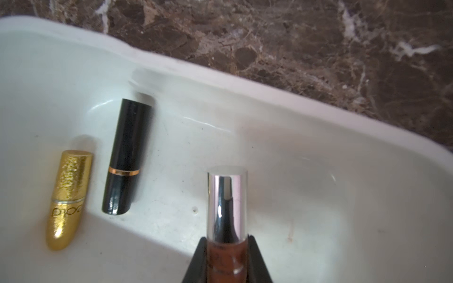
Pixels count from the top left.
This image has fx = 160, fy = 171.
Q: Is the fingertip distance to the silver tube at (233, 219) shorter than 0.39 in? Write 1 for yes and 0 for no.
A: 0
